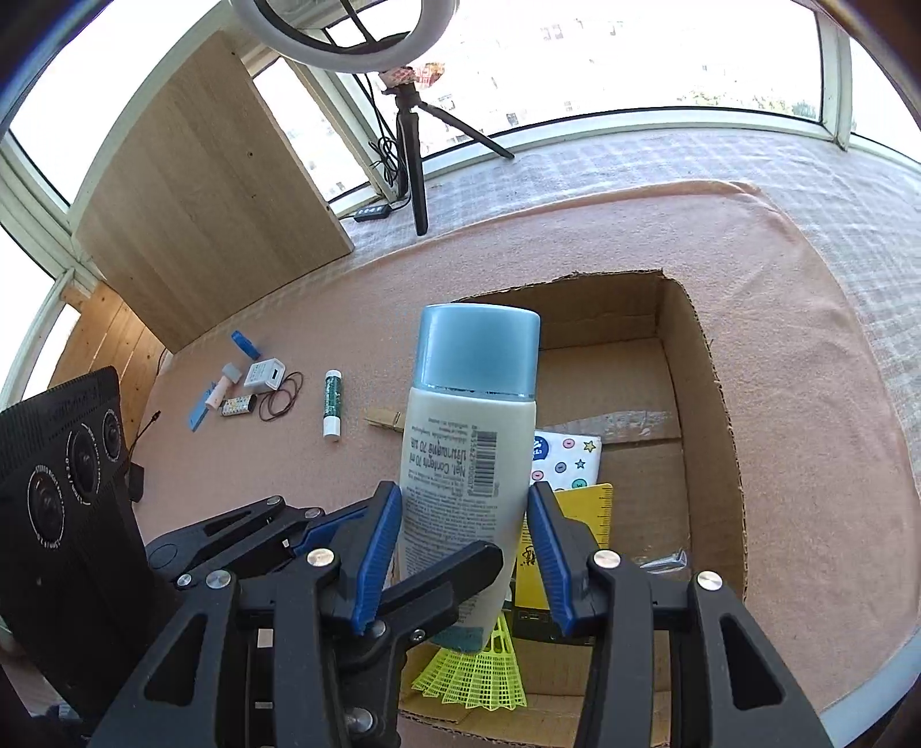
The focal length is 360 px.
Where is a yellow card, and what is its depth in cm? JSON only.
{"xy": [592, 506], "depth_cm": 17.0}
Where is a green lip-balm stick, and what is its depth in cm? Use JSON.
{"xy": [331, 411], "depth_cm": 30.8}
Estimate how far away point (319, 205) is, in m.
0.393
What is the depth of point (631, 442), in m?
0.209
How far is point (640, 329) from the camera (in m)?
0.228
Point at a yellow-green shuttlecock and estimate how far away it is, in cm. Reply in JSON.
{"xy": [476, 672], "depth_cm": 14.0}
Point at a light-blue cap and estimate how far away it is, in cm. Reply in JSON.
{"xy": [477, 351], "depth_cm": 10.9}
